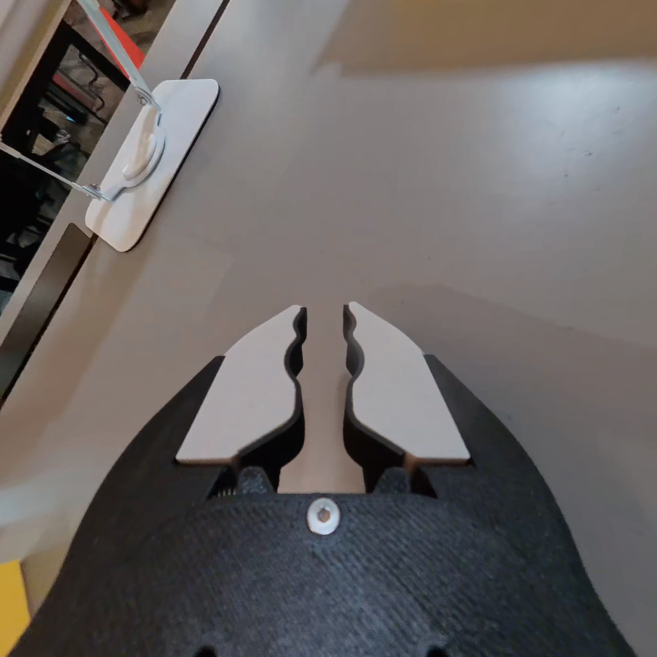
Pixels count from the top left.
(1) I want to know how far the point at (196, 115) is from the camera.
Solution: I'd estimate 31.6 cm.
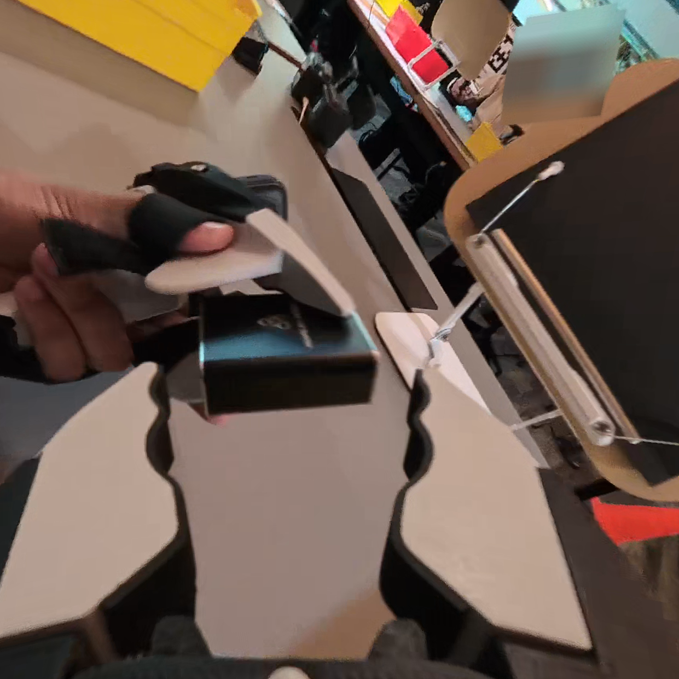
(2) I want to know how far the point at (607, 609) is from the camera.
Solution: I'd estimate 6.5 cm.
